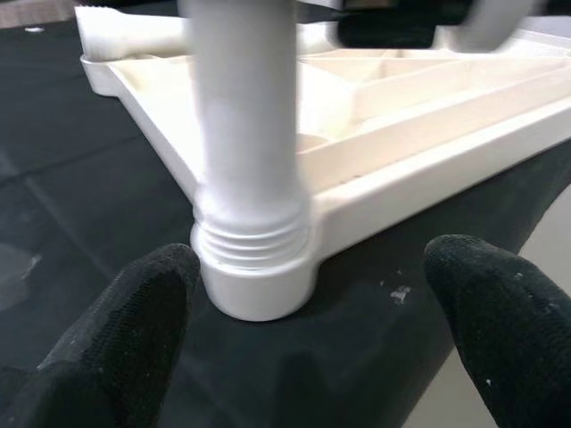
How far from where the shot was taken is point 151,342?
0.231ft

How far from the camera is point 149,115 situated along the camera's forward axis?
0.252 meters

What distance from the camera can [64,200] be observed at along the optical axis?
25.0cm

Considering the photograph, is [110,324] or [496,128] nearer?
[110,324]

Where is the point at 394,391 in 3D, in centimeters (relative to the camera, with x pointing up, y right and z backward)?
(-7.7, 4.5, -15.5)

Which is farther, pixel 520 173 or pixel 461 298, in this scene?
pixel 520 173

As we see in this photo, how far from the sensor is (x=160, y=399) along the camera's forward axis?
0.074 meters

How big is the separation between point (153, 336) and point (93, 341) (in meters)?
0.013

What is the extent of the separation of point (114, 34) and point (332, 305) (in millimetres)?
320

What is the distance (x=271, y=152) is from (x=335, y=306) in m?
0.091

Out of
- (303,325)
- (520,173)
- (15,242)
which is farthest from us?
(520,173)

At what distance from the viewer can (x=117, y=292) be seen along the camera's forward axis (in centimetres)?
7.0

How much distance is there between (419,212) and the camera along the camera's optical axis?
0.240 meters

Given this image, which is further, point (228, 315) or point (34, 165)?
point (34, 165)

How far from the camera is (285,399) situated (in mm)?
150

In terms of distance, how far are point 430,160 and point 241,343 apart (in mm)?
146

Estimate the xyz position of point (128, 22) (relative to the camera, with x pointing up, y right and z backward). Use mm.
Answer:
(181, -152, -347)

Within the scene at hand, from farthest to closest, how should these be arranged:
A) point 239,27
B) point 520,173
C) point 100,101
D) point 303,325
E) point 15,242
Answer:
point 100,101
point 520,173
point 15,242
point 303,325
point 239,27

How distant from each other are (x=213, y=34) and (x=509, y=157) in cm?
24.3

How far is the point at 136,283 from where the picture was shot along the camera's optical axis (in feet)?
0.241

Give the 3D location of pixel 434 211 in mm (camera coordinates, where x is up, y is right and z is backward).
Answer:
(0, 97, -242)

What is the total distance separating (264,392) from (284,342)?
0.024 metres

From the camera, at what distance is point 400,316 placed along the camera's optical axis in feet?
0.596
